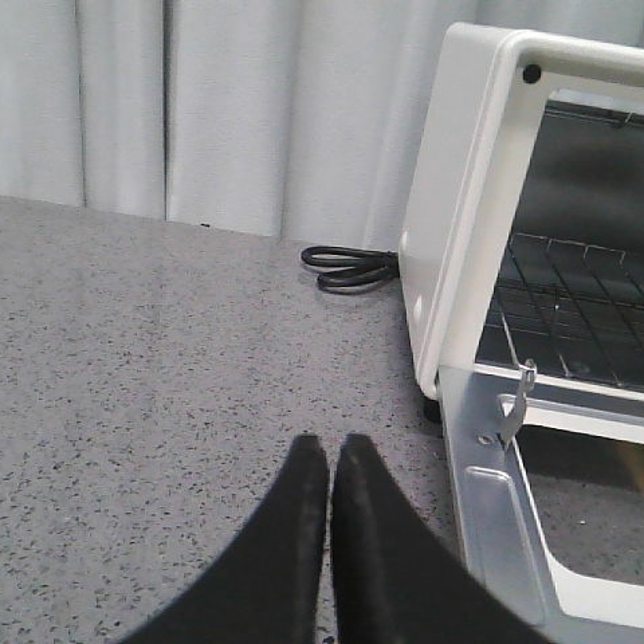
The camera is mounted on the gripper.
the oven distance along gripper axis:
0.40 meters
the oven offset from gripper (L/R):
Right: 0.19 meters
